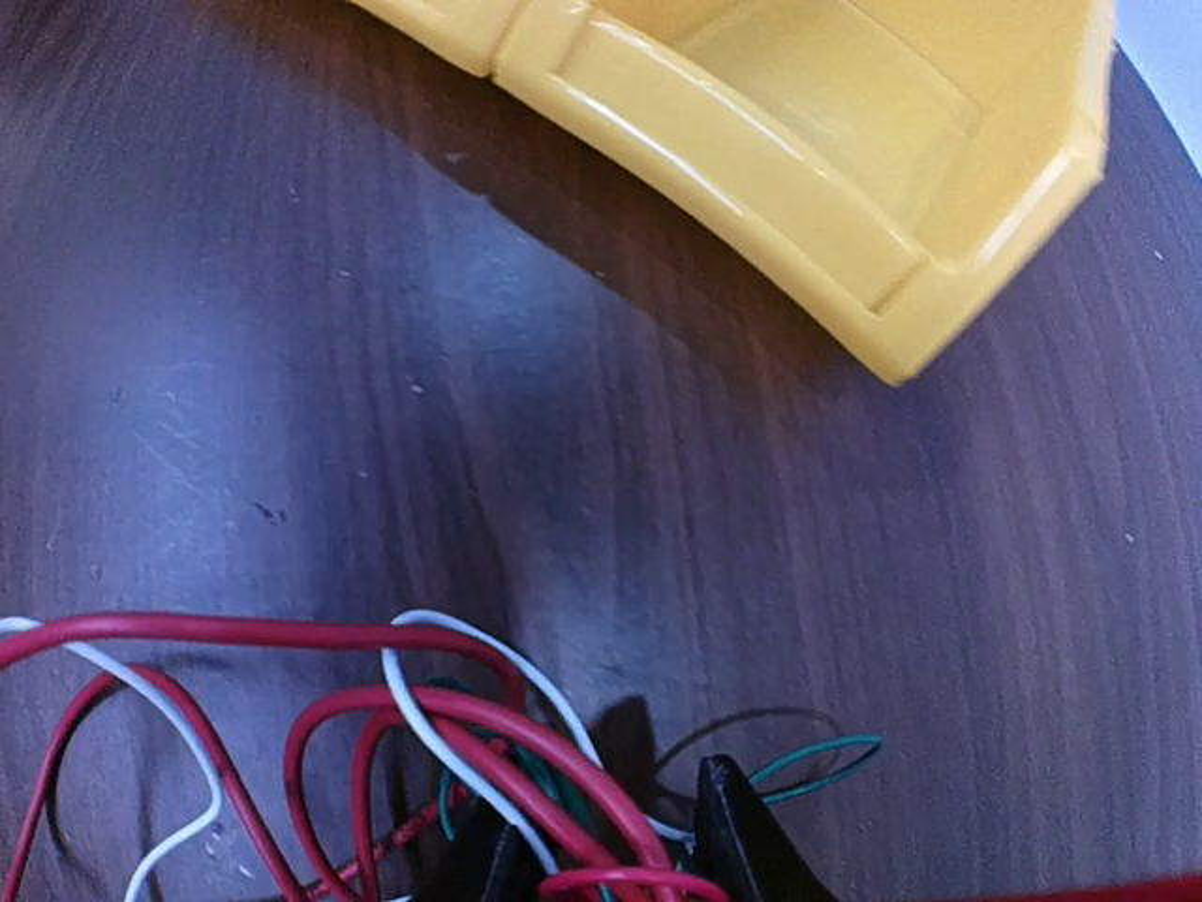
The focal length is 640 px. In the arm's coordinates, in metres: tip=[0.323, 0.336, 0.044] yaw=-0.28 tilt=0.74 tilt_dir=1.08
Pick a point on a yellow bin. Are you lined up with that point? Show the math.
Yellow bin: at (887, 151)
Where the gripper would land, going straight down: (620, 788)
Offset right in the image ≈ 0.100 m
Offset up in the image ≈ 0.173 m
Image right, in the arm's axes = (cos(yaw), sin(yaw)) = (cos(-0.28), sin(-0.28)) = (0.961, -0.276)
Image up, in the arm's axes = (-sin(yaw), cos(yaw)) = (0.276, 0.961)
Move = offset right * image right + offset up * image up = 0.100 * (0.961, -0.276) + 0.173 * (0.276, 0.961) = (0.144, 0.139) m
Target = tip + move = (0.323, 0.336) + (0.144, 0.139) = (0.467, 0.475) m
Distance to move = sqrt(0.144^2 + 0.139^2) = 0.200 m
Lined up (within 0.02 m)? 0.200 >= 0.02, so no
